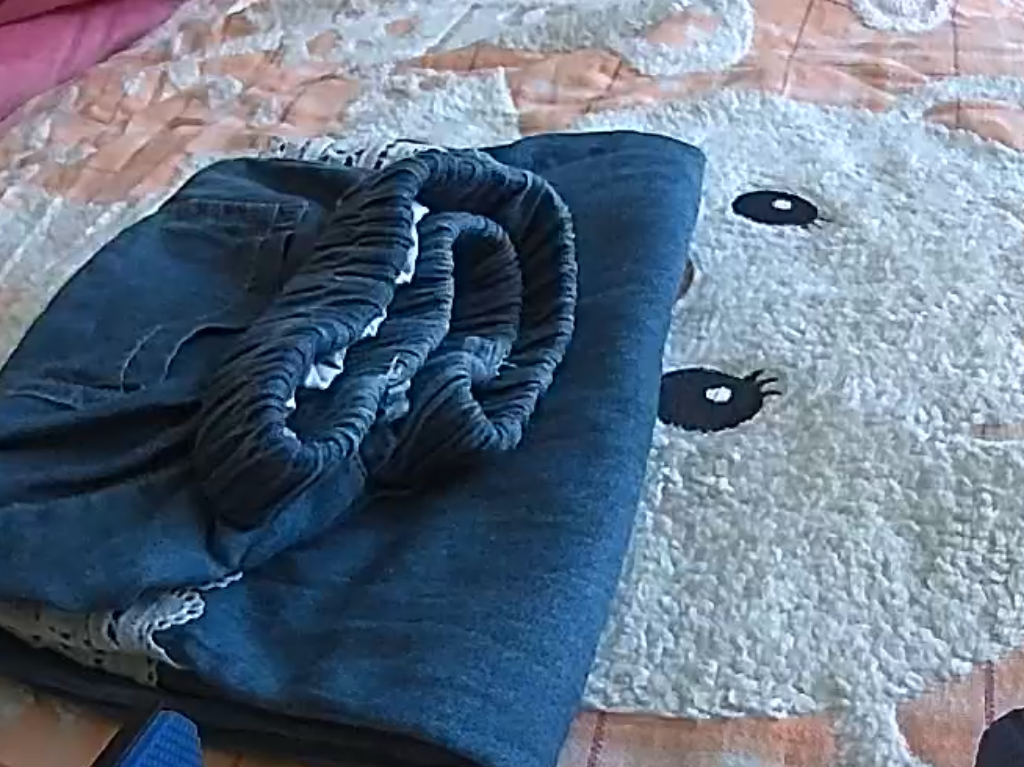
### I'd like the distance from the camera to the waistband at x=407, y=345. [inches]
8.5 inches

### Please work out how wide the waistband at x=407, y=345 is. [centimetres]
6.5 centimetres

